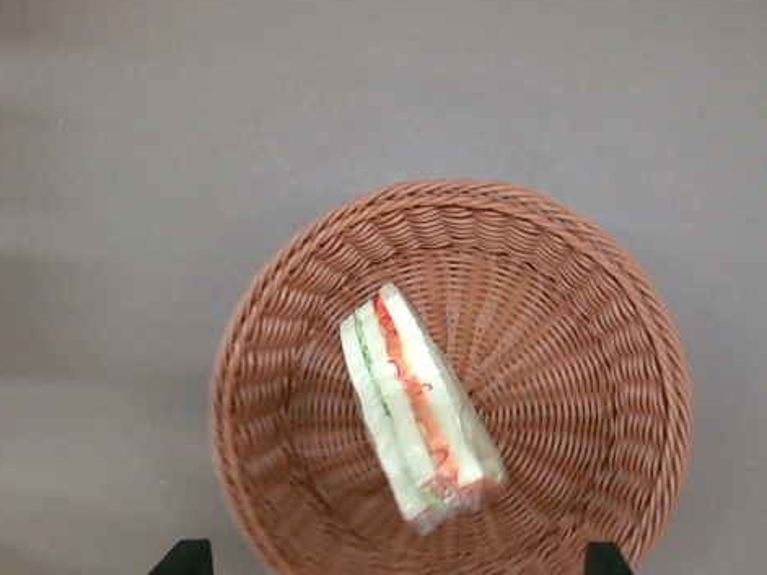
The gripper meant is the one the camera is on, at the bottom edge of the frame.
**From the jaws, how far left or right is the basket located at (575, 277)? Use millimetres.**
right: 93 mm

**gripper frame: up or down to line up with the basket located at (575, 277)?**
up

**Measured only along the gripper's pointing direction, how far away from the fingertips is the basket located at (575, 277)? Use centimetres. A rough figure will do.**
25 cm

